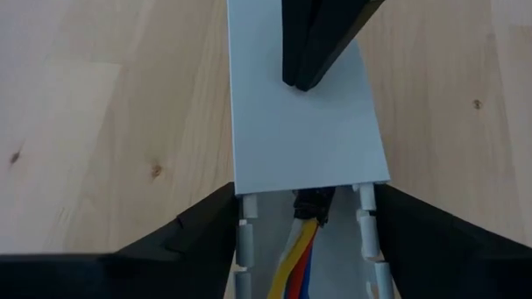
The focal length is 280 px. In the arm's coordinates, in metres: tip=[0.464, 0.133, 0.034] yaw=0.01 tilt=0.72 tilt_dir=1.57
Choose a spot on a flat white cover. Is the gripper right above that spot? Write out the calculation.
Flat white cover: at (302, 124)
Going straight down, the gripper lands at: (308, 193)
Offset right in the image ≈ -0.004 m
Offset up in the image ≈ 0.018 m
Image right, in the arm's axes = (cos(yaw), sin(yaw)) = (cos(0.01), sin(0.01)) = (1.000, 0.010)
Image up, in the arm's axes = (-sin(yaw), cos(yaw)) = (-0.010, 1.000)
Move = offset right · image right + offset up · image up = -0.004 · (1.000, 0.010) + 0.018 · (-0.010, 1.000) = (-0.004, 0.018) m
Goal = tip + move = (0.464, 0.133) + (-0.004, 0.018) = (0.460, 0.151) m
Length of the move = √((-0.004)² + 0.018²) = 0.018 m
Lined up (within 0.02 m)? 0.018 < 0.02, so yes
